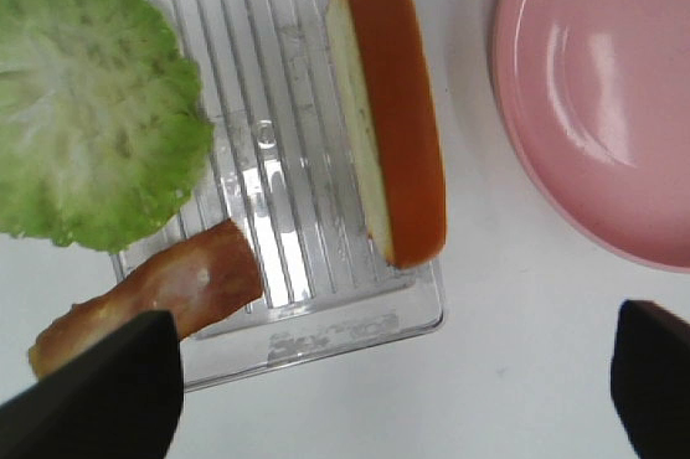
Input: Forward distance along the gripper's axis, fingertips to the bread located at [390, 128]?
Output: approximately 6.5 centimetres
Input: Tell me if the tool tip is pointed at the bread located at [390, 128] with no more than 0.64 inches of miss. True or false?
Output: false
